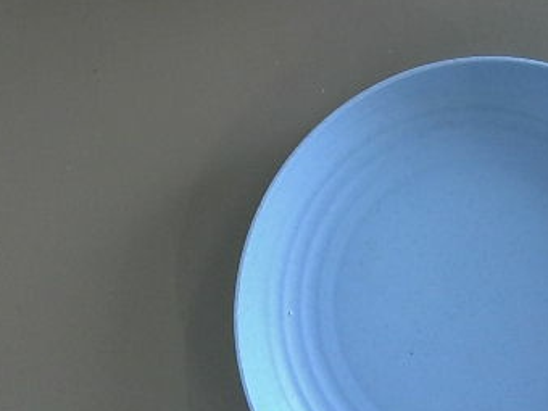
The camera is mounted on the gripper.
The 3D distance between the point at (x=537, y=249) and the point at (x=95, y=240) comes to 21 cm.
A string stretched from the point at (x=197, y=292) to the point at (x=192, y=160) would measure 6 cm.
The point at (x=236, y=410) has a depth from the camera of 35 cm.
Measured in 3D, the distance from the point at (x=236, y=410) to the point at (x=105, y=366) is 6 cm.
Seen from the camera, the point at (x=95, y=240) lies at a depth of 35 cm.
In camera coordinates, the point at (x=192, y=160) has a depth of 35 cm.
